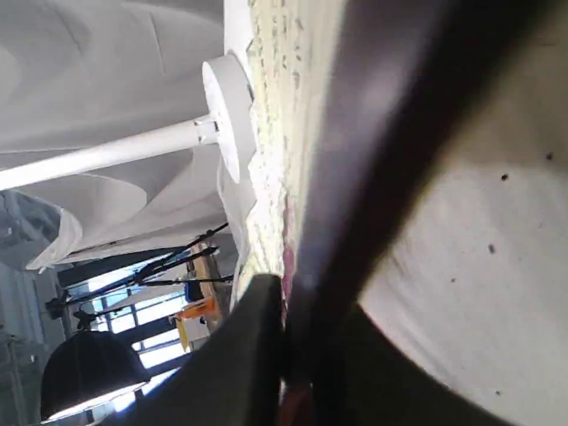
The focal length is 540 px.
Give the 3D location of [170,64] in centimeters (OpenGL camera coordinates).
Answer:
(-23.8, 31.2, -112.5)

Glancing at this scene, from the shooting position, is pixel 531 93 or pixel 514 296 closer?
pixel 531 93

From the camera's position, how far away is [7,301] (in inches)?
227.89

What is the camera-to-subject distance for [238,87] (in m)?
0.557

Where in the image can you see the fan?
(386, 148)

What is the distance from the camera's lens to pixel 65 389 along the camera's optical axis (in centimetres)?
428.5

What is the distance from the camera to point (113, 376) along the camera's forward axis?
422.1cm

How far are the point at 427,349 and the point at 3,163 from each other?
2193 mm

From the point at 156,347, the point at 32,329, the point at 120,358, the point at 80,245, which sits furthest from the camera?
the point at 32,329

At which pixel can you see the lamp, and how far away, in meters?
(228, 112), 0.550 meters

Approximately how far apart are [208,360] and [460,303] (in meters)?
0.190

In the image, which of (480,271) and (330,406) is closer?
(330,406)

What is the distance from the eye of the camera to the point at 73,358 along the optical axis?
4414 millimetres

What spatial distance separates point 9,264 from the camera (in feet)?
19.640

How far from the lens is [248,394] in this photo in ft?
0.231

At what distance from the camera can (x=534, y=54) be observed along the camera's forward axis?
0.153 meters

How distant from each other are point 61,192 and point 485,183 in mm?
2452

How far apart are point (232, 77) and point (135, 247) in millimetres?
2772

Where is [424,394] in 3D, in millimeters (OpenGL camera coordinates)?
(18, -23, -70)
